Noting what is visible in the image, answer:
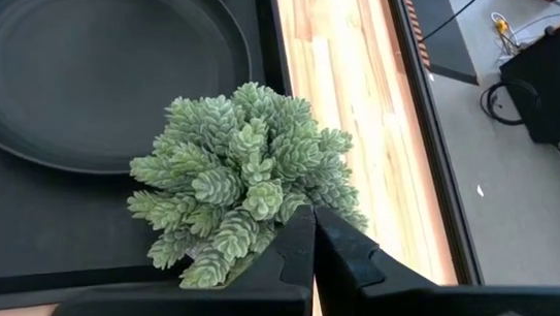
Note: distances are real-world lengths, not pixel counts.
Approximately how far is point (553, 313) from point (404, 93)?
1.585 feet

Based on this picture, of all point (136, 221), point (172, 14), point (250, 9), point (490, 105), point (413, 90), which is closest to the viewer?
point (136, 221)

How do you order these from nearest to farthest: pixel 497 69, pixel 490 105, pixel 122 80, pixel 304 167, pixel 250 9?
pixel 304 167
pixel 122 80
pixel 250 9
pixel 490 105
pixel 497 69

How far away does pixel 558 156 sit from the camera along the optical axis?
212.5cm

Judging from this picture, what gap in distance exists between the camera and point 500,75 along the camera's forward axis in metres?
2.211

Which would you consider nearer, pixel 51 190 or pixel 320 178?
pixel 320 178

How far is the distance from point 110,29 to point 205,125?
0.700 feet

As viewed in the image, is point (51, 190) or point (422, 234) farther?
point (422, 234)

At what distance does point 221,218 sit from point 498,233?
1.862 m

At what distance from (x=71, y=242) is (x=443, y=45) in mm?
2377

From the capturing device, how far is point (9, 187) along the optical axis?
249mm

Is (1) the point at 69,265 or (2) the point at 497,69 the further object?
(2) the point at 497,69

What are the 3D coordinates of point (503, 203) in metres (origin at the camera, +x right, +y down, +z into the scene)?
(1.186, 0.243, 1.738)

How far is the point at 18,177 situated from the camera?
0.833 feet

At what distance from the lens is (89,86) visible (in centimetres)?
30.0

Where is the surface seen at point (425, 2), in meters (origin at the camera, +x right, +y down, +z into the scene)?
(0.983, -1.047, 2.234)

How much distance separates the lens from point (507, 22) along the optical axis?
2.646m

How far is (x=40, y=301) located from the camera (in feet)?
0.710

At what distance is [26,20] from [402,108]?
436 millimetres

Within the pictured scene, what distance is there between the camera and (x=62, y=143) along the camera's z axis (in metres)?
0.270

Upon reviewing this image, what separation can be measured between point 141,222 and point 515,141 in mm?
2332

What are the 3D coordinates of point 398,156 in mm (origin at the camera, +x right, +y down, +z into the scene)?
(152, -2, 424)

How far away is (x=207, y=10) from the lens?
0.370 meters
